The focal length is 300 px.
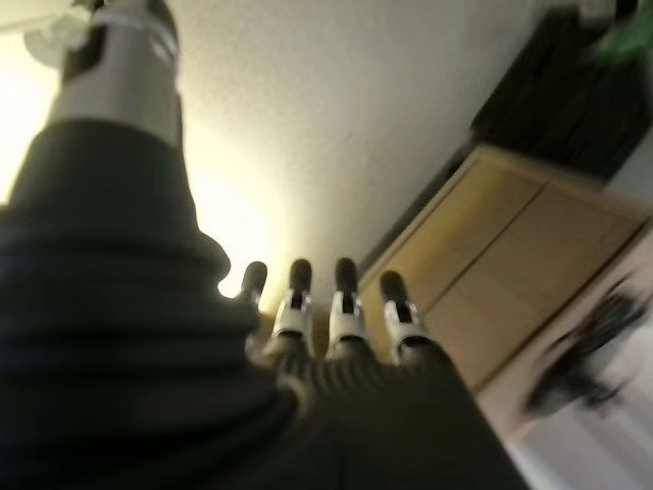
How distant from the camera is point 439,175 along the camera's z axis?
2.366 ft

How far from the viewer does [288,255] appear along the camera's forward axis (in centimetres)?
66.1

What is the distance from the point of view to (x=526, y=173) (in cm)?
52.3

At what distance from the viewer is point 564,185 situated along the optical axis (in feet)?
1.56

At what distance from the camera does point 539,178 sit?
507mm

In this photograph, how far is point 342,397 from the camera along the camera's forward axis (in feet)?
0.24

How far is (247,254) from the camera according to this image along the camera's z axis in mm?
627

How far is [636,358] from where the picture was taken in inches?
23.79

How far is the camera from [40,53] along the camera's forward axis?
393 millimetres
